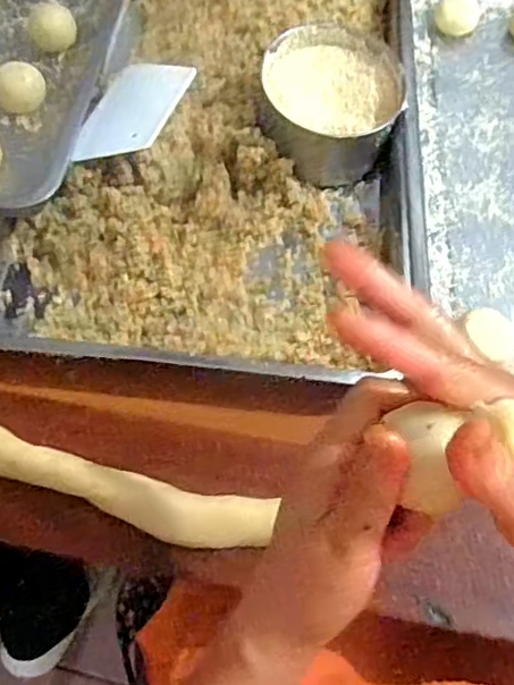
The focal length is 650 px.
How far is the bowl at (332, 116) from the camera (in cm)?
65.5
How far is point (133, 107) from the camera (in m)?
0.63
